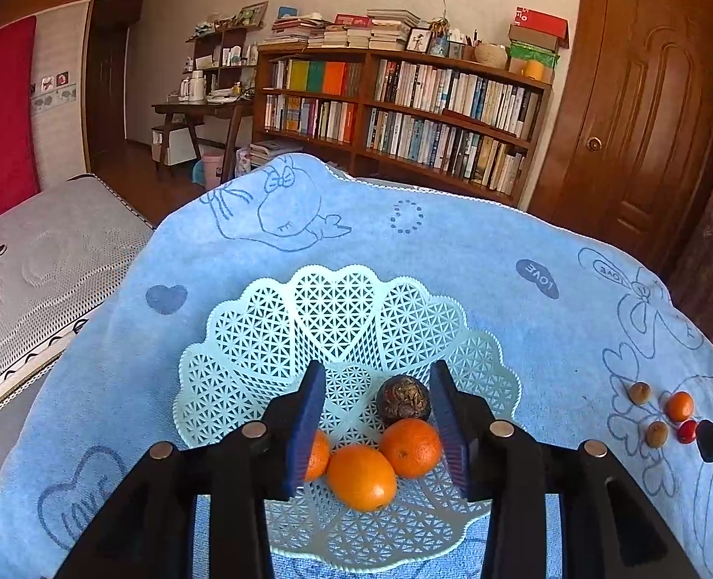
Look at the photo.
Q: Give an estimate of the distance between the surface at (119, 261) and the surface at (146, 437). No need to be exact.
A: ~101 centimetres.
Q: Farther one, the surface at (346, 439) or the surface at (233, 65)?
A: The surface at (233, 65).
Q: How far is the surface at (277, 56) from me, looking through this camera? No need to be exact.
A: ~153 centimetres.
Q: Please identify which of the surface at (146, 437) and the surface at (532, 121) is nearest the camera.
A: The surface at (146, 437).
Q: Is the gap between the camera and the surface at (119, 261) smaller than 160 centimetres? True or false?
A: True.
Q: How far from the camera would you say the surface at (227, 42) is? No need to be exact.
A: ~172 centimetres.
